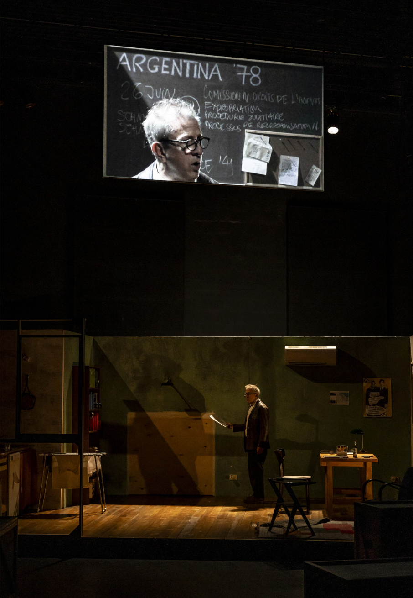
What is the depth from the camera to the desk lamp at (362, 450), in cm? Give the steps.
Edge pixels: (352, 429), (365, 452)
Physical span parallel to the image plane ~ 34.6 cm
Span in pixels = sqrt((365 - 352)**2 + (452 - 429)**2) = 26 px
Focal length ~ 630 px
Depth = focal length * physical span / span in pixels = 630 * 34.6 / 26 = 838.4 cm
